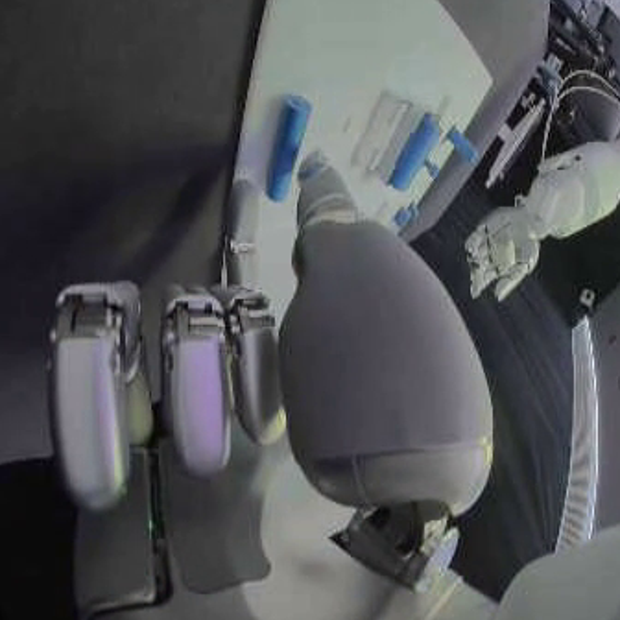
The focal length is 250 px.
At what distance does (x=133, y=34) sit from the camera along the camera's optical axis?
46 millimetres

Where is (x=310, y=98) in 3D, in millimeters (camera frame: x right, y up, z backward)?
(2, 92, -116)

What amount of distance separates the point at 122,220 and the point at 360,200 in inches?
8.48

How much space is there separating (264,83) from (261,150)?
0.032m

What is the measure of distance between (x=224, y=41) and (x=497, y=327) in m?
1.770

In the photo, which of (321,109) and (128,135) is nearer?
(128,135)

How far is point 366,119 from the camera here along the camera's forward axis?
158 millimetres

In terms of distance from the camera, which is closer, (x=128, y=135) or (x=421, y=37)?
(x=128, y=135)

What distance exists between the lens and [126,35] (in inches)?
1.75

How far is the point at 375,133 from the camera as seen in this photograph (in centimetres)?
17.0

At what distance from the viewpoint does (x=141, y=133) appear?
73 millimetres

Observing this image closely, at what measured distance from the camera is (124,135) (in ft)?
0.226

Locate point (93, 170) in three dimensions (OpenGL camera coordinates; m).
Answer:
(-0.087, 0.042, -0.068)

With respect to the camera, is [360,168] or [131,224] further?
[360,168]

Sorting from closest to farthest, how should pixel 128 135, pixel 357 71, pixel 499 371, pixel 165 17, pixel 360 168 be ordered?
1. pixel 165 17
2. pixel 128 135
3. pixel 357 71
4. pixel 360 168
5. pixel 499 371

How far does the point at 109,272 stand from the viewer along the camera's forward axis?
0.108 m

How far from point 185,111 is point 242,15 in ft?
0.130

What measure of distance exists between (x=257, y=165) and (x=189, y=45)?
0.068 m

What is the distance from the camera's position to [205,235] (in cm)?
14.3

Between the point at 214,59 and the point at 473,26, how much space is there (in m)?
0.248

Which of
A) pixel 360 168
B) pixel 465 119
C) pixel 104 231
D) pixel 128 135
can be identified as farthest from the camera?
pixel 465 119

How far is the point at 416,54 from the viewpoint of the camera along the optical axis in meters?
0.135

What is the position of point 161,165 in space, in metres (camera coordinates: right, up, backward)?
(-0.066, 0.050, -0.089)
